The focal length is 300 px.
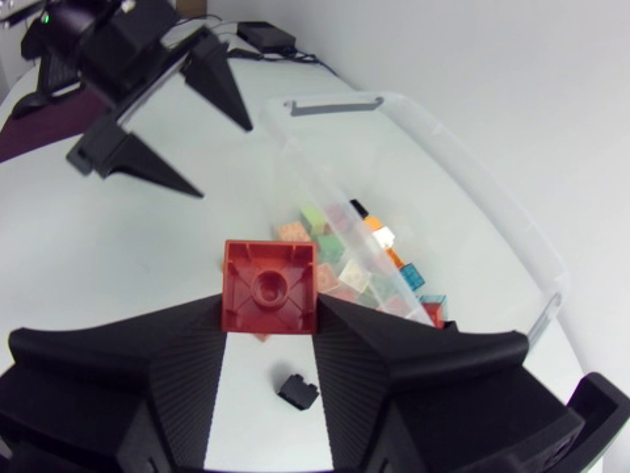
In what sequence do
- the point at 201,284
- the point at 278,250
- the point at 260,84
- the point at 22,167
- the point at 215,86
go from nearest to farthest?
the point at 278,250 < the point at 215,86 < the point at 201,284 < the point at 22,167 < the point at 260,84

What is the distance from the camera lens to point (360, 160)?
363 mm

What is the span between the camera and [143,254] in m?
0.312

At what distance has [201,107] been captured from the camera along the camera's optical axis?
52.7cm

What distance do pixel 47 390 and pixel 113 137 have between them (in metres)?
0.176

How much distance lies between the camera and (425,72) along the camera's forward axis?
535 millimetres

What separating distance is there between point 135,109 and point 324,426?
1.046 ft

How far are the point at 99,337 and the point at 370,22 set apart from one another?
796 mm

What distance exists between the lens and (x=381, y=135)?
13.67 inches

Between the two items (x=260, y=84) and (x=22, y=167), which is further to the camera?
(x=260, y=84)

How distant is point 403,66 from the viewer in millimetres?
577

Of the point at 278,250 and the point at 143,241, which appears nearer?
the point at 278,250

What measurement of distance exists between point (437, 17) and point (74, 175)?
73.3 centimetres

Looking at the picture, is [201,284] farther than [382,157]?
No

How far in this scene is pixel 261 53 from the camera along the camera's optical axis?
0.777m

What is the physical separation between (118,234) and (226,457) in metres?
0.289

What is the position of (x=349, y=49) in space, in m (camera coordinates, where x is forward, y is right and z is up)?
(0.691, 0.110, 0.500)

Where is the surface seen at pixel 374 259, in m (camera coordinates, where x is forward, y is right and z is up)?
(0.160, 0.033, -0.013)

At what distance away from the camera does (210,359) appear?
78 millimetres

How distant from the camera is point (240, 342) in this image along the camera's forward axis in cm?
28.2

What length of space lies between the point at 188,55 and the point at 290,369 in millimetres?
300

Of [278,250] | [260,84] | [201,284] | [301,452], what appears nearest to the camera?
[278,250]

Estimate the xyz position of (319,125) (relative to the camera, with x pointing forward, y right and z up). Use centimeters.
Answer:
(29.3, 0.7, 11.4)
